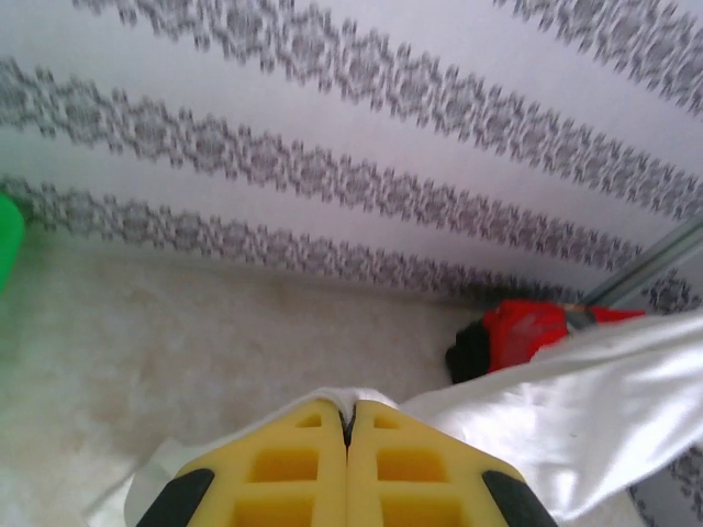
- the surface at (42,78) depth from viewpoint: 0.379 m
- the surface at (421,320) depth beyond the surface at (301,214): 0.179 m
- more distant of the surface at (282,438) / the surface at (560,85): The surface at (560,85)
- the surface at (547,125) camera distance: 0.514 m
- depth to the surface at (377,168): 0.521 m
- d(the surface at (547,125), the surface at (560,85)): 0.051 m
